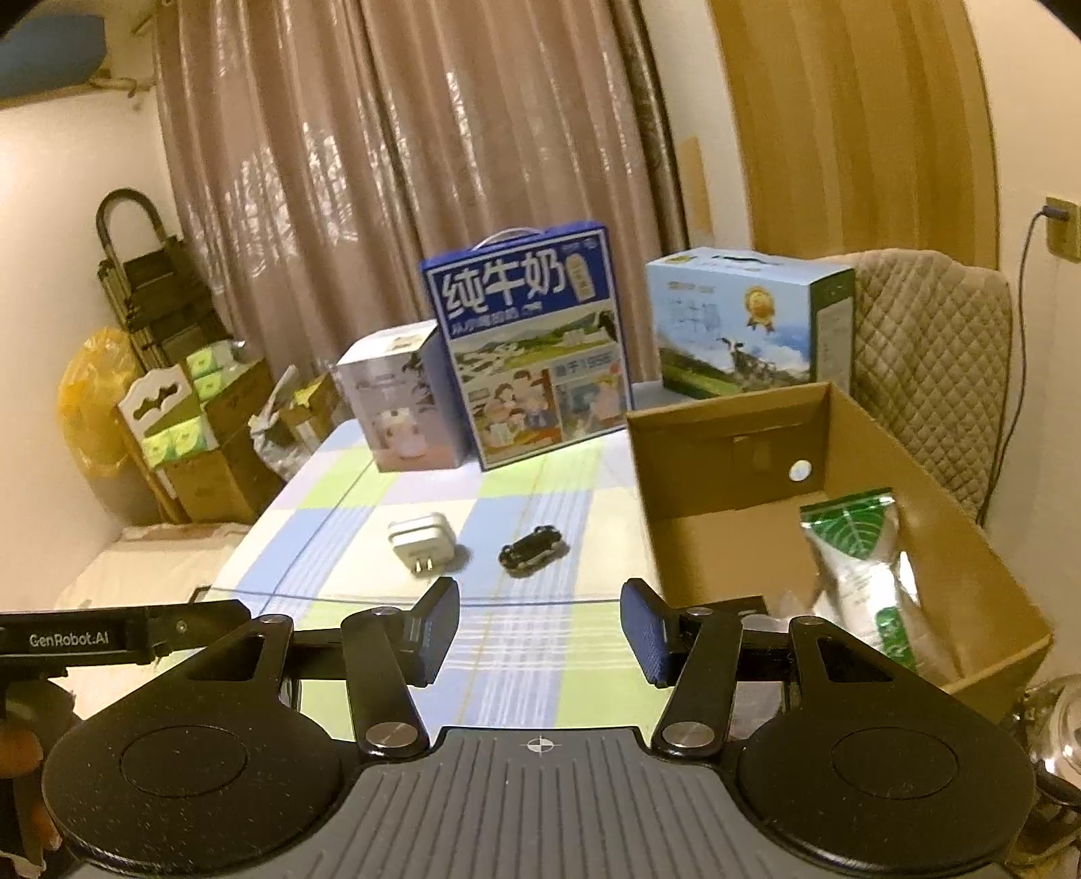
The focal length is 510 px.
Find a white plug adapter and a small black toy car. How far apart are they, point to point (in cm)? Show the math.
White plug adapter: at (421, 538), depth ~ 49.0 cm
Small black toy car: at (531, 548), depth ~ 49.5 cm
Gap across the image ~ 10.9 cm
Depth gap = 49.5 - 49.0 = 0.5 cm
Distance = sqrt(gap across the image**2 + depth gap**2) = sqrt(10.9**2 + 0.5**2) = 10.9 cm
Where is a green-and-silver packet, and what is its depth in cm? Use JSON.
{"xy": [862, 562], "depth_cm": 30.0}
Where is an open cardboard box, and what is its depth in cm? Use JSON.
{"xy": [730, 433], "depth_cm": 45.2}
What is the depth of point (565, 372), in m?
0.629
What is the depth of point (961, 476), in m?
0.683
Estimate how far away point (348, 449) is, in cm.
82.3
